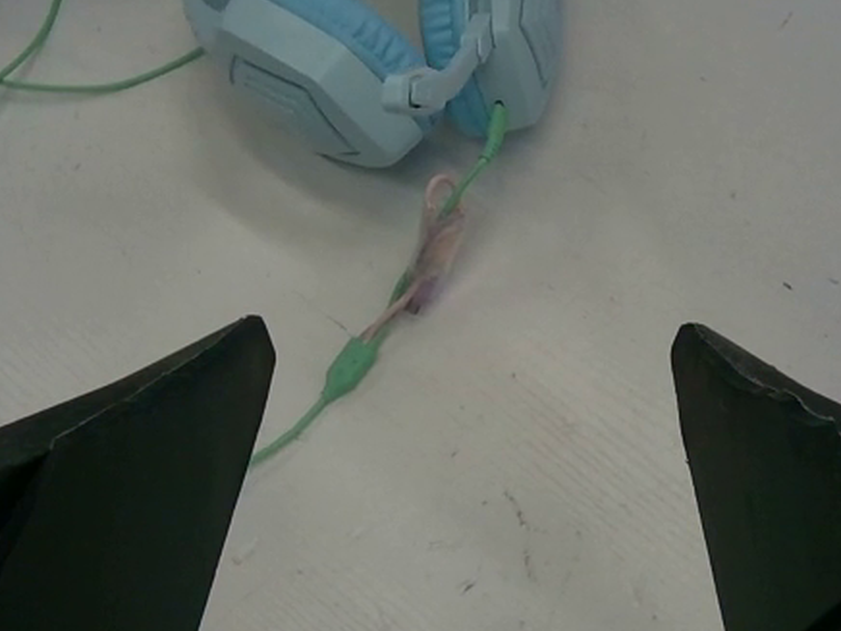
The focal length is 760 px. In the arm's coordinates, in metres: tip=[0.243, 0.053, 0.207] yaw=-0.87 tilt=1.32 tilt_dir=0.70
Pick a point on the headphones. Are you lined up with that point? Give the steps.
Headphones: pixel (313, 66)
Spot straight below the gripper: (497, 482)
Gap right in the image ≈ -0.071 m
Gap up in the image ≈ 0.147 m
Image right, in the arm's axes = (cos(yaw), sin(yaw)) = (cos(-0.87), sin(-0.87)) = (0.645, -0.764)
Image up, in the arm's axes = (-sin(yaw), cos(yaw)) = (0.764, 0.645)
Move = gap right × image right + gap up × image up = -0.071 × (0.645, -0.764) + 0.147 × (0.764, 0.645) = (0.067, 0.149) m
New position = tip + move = (0.243, 0.053) + (0.067, 0.149) = (0.310, 0.202) m
Length of the move = √(0.067² + 0.149²) = 0.163 m
Lined up (within 0.02 m)? 0.163 ≥ 0.02, so no
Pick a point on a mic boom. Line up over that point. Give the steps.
Mic boom: pixel (446, 80)
Spot straight below the gripper: (497, 482)
Gap right in the image ≈ -0.018 m
Gap up in the image ≈ 0.140 m
Image right, in the arm's axes = (cos(yaw), sin(yaw)) = (cos(-0.87), sin(-0.87)) = (0.645, -0.764)
Image up, in the arm's axes = (-sin(yaw), cos(yaw)) = (0.764, 0.645)
Move = gap right × image right + gap up × image up = -0.018 × (0.645, -0.764) + 0.140 × (0.764, 0.645) = (0.095, 0.104) m
New position = tip + move = (0.243, 0.053) + (0.095, 0.104) = (0.338, 0.157) m
Length of the move = √(0.095² + 0.104²) = 0.141 m
Lined up to begin with (within 0.02 m)? 0.141 ≥ 0.02, so no
